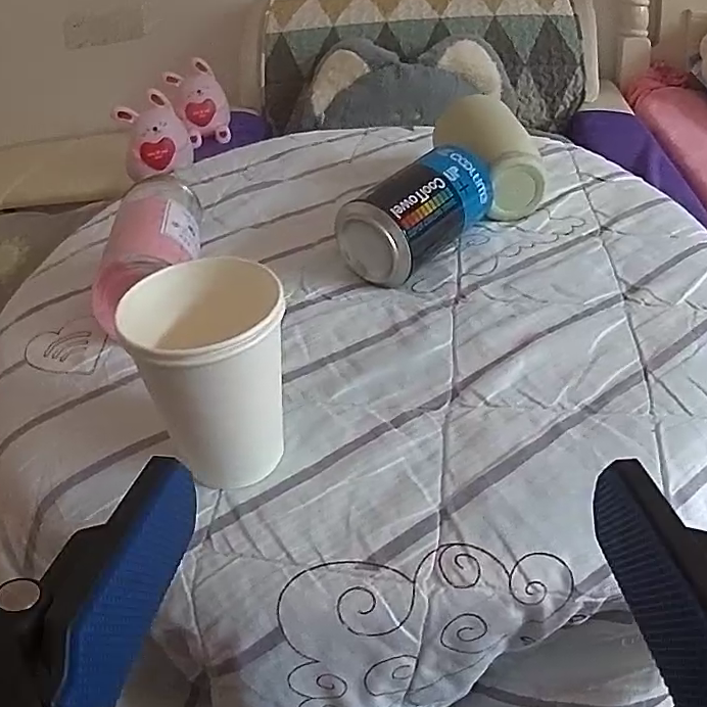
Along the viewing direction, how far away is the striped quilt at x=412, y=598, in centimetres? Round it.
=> Approx. 24 cm
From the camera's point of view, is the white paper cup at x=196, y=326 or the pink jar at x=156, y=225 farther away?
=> The pink jar
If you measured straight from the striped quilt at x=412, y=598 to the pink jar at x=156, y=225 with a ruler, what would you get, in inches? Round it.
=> Approx. 11 in
